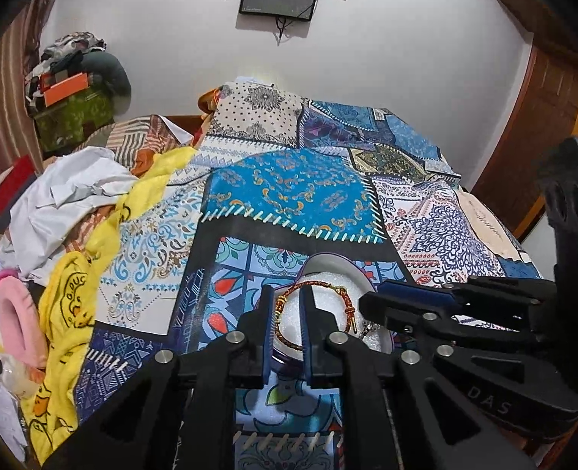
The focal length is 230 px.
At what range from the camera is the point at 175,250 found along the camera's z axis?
0.218m

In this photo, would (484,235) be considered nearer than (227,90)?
Yes

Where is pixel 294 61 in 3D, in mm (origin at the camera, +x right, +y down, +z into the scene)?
(35, -1027, 1104)

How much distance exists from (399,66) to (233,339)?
1.691m

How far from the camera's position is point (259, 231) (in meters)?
0.226

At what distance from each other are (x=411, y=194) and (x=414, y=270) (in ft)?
0.545

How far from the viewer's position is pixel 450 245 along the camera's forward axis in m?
0.213

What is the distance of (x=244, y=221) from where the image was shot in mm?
227

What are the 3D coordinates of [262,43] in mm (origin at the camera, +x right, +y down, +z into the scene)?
(-150, -1102, 1001)

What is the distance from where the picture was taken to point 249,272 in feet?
0.655

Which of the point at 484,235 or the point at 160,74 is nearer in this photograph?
the point at 484,235

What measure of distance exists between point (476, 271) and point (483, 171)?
225.6cm

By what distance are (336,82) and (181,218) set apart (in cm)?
141.5

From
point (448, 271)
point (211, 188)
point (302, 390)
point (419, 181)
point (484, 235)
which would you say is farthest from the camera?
point (419, 181)

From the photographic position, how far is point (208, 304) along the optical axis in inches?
6.74

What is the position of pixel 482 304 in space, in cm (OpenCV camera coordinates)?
(12.1, 4.4, 10.3)

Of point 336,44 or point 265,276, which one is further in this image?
point 336,44

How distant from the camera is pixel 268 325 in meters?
0.087

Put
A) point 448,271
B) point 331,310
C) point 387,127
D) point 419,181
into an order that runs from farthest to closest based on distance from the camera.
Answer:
1. point 387,127
2. point 419,181
3. point 448,271
4. point 331,310

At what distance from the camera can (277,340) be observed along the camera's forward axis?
14.0cm

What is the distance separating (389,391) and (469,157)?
7.797 feet

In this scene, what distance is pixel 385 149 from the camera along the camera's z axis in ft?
1.646

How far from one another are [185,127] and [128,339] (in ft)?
2.757
